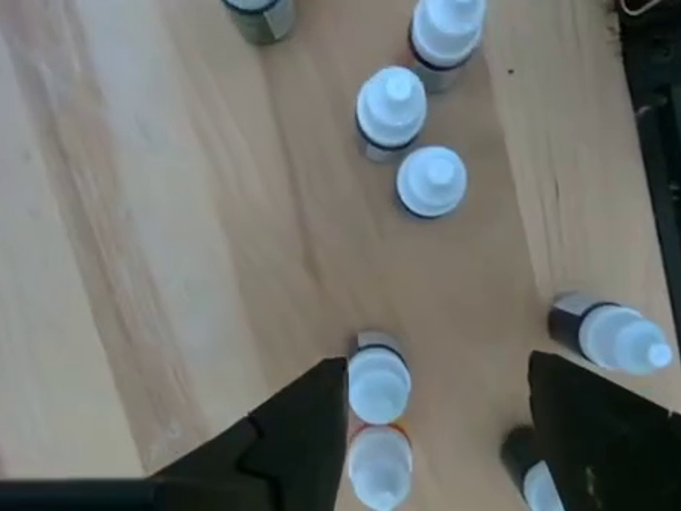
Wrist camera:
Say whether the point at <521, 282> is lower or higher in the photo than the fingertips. higher
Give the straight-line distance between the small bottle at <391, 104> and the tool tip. approximately 60mm
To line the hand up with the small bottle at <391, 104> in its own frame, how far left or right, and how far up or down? left by 10mm, up by 55mm
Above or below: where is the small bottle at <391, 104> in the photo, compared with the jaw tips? above
